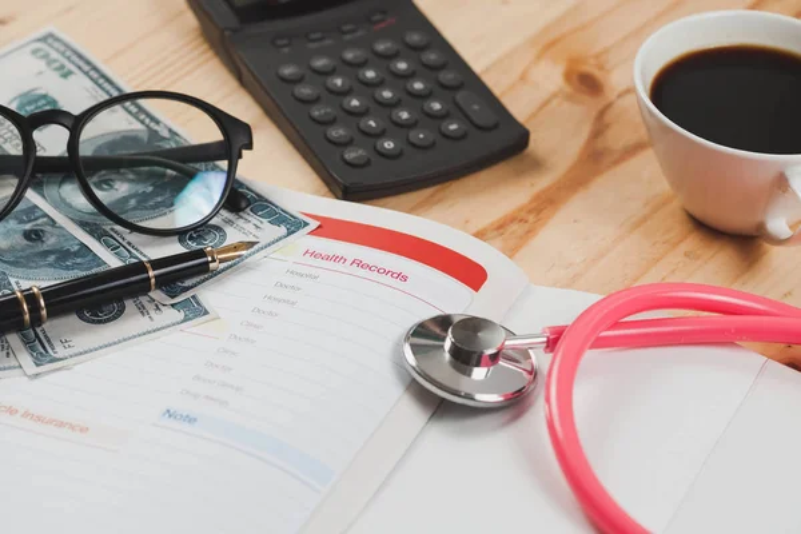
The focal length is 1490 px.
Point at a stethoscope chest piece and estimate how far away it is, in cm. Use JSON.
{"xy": [469, 361], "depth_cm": 45.1}
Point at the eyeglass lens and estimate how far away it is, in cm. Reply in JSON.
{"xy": [148, 166], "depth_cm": 53.1}
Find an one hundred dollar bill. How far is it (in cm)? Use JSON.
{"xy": [103, 330], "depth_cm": 46.9}
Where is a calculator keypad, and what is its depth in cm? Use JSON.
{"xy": [386, 98], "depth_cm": 55.1}
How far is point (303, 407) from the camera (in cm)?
44.4
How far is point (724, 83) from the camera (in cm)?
52.2
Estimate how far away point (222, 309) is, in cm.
47.7
